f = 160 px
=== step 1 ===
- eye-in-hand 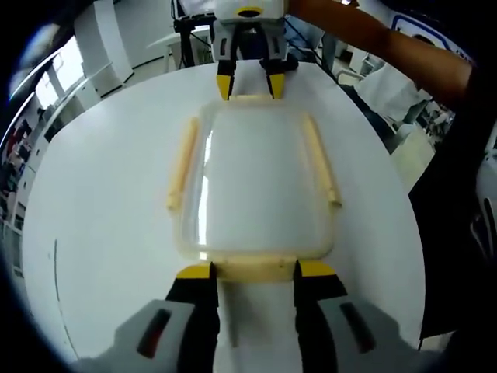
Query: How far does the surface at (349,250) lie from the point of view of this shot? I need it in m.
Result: 0.127m
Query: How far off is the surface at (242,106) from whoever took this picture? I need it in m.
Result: 0.219m
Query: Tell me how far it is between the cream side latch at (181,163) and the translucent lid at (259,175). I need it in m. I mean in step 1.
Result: 0.084m
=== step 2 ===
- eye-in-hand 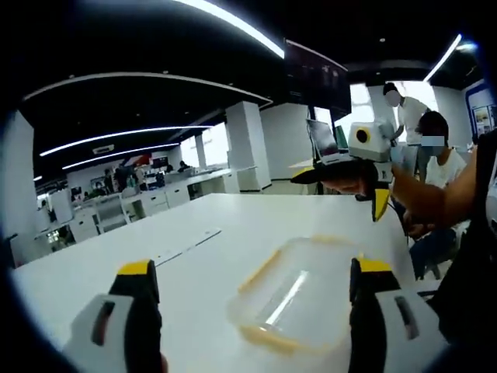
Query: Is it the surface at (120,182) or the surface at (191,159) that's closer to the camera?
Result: the surface at (120,182)
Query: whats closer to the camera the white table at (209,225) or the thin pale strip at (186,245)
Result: the thin pale strip
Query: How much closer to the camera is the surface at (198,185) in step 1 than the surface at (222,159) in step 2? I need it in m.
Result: 5.435m
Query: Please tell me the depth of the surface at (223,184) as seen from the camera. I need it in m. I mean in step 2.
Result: 3.116m
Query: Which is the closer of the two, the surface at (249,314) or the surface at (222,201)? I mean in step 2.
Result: the surface at (249,314)
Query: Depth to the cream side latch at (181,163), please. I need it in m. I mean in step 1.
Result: 0.162m
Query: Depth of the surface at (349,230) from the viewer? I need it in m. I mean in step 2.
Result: 0.390m
